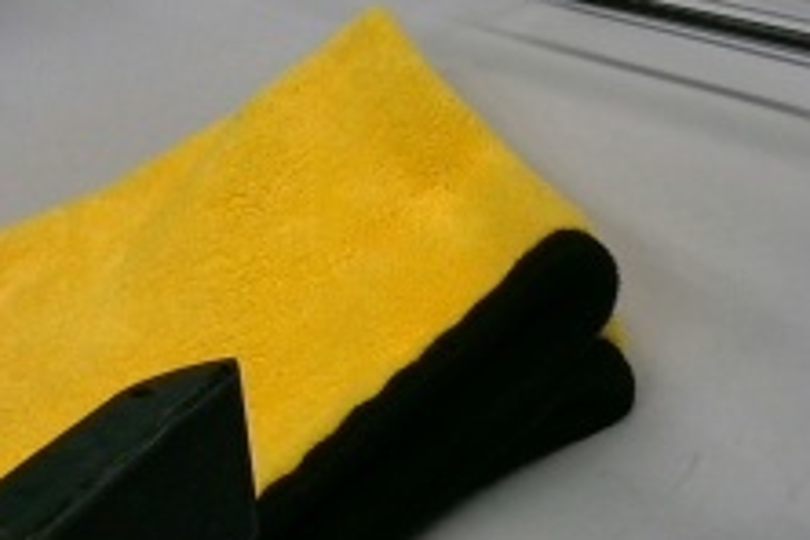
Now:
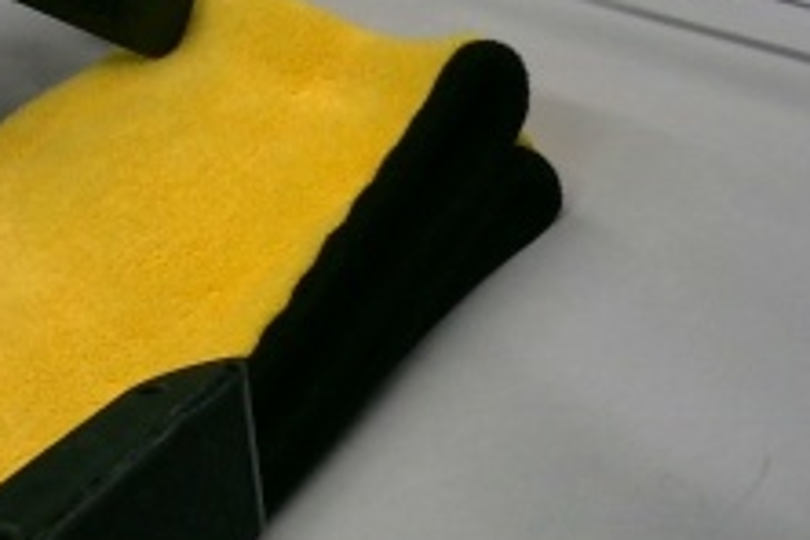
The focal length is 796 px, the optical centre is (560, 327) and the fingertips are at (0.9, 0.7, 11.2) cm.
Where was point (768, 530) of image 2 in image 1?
[695, 518]
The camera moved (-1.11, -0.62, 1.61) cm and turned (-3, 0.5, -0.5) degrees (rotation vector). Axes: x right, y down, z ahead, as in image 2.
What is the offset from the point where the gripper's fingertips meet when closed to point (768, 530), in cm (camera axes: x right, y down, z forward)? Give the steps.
Match in image 1: (695, 518)
Lens distortion: small
With the camera's turn undone = (695, 518) rotated by (3, -0.5, 0.5) degrees = (685, 475)
Disparity in x = 685 − 768 = -83 px
Pixels from centre = 685 − 560 = 125 px
Depth = (focal length × move right − pixels from centre × move ahead) ÷ disparity = (796 × (-1.11) − 125 × 1.61) ÷ (-83) = (-883.56 − 201.25) ÷ (-83) = -1084.81 ÷ (-83) = 13.1 cm
Right of the camera = (x − centre x) × depth ÷ focal length = (768 − 560) × 13.1 ÷ 796 = 3.4 cm
Down from the camera = (y − centre y) × depth ÷ focal length = (530 − 327) × 13.1 ÷ 796 = 3.3 cm
Offset = (right, down, depth) − fingertips = (3.4, 3.3, 13.1) − (0.9, 0.7, 11.2) = (2.5, 2.6, 1.9) cm
Between the fingers? no
